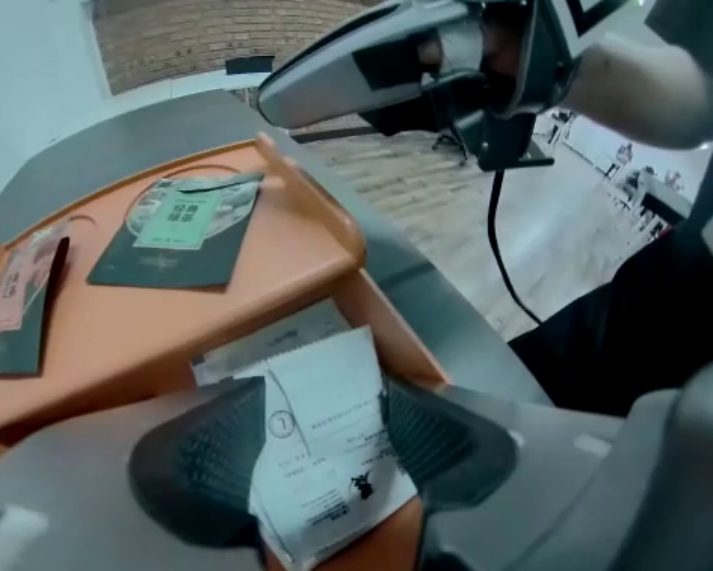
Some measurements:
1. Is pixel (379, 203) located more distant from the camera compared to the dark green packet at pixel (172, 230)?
Yes.
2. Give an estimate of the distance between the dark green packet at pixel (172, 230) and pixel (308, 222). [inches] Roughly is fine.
3 inches.
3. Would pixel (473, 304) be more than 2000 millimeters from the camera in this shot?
No.
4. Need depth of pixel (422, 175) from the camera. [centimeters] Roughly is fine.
181 centimeters.
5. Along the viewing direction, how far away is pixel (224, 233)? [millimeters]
92 millimeters.
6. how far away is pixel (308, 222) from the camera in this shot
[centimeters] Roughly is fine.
11 centimeters.
